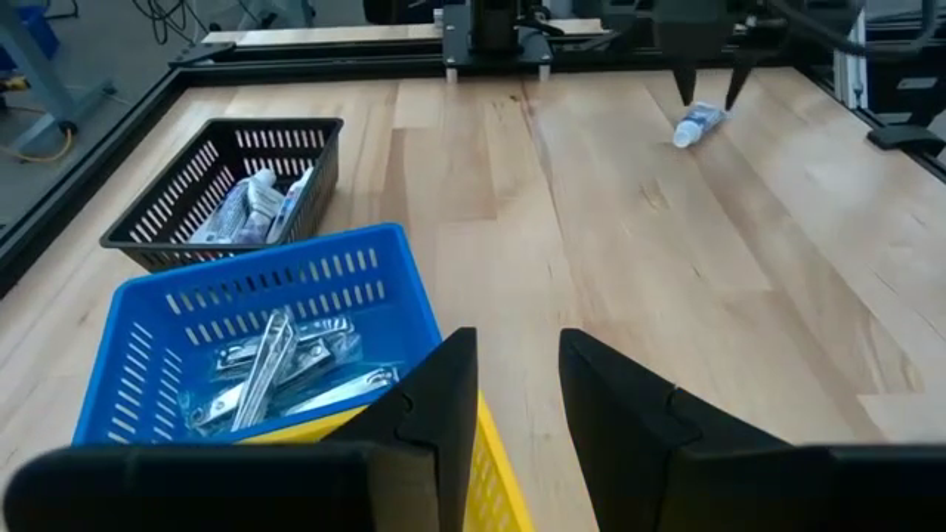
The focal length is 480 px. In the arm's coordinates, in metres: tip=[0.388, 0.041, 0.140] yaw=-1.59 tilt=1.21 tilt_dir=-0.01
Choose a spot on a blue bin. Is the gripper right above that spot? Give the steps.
Blue bin: pixel (178, 318)
Where the gripper would land: (516, 513)
Error right in the picture ≈ -0.183 m
Error up in the picture ≈ 0.115 m
Picture right, in the arm's axes = (cos(yaw), sin(yaw)) = (cos(-1.59), sin(-1.59)) = (-0.019, -1.000)
Picture up, in the arm's axes = (-sin(yaw), cos(yaw)) = (1.000, -0.019)
Move = error right × picture right + error up × picture up = -0.183 × (-0.019, -1.000) + 0.115 × (1.000, -0.019) = (0.118, 0.181) m
Goal = tip + move = (0.388, 0.041) + (0.118, 0.181) = (0.506, 0.222) m
Length of the move = √(0.118² + 0.181²) = 0.216 m
Lined up (within 0.02 m)? 0.216 ≥ 0.02, so no
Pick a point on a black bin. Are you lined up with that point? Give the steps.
Black bin: pixel (148, 220)
Where the gripper would land: (516, 513)
Error right in the picture ≈ -0.230 m
Error up in the picture ≈ 0.186 m
Picture right, in the arm's axes = (cos(yaw), sin(yaw)) = (cos(-1.59), sin(-1.59)) = (-0.019, -1.000)
Picture up, in the arm's axes = (-sin(yaw), cos(yaw)) = (1.000, -0.019)
Move = error right × picture right + error up × picture up = -0.230 × (-0.019, -1.000) + 0.186 × (1.000, -0.019) = (0.190, 0.226) m
Goal = tip + move = (0.388, 0.041) + (0.190, 0.226) = (0.578, 0.267) m
Length of the move = √(0.190² + 0.226²) = 0.295 m
Lined up (within 0.02 m)? 0.295 ≥ 0.02, so no
